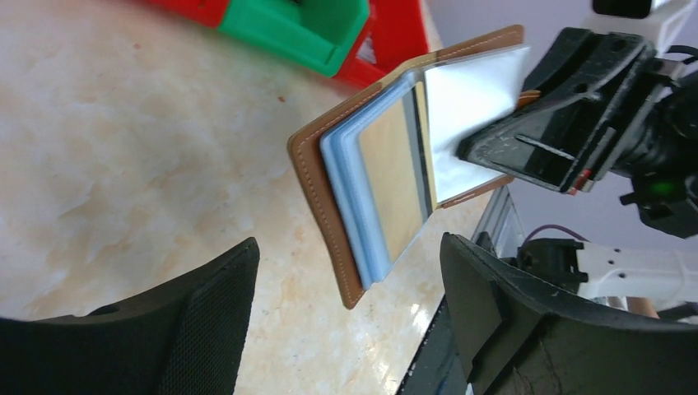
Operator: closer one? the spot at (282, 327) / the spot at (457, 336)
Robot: spot at (457, 336)
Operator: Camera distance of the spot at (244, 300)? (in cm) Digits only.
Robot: 12.1
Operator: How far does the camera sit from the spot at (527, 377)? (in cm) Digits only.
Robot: 7.6
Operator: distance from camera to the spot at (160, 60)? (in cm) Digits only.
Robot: 24.7
